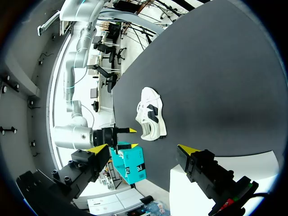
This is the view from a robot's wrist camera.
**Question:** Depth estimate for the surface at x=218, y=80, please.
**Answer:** It's about 23.8 cm away.

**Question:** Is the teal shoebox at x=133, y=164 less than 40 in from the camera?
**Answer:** yes

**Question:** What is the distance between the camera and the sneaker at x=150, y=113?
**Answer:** Estimated at 44.7 cm.

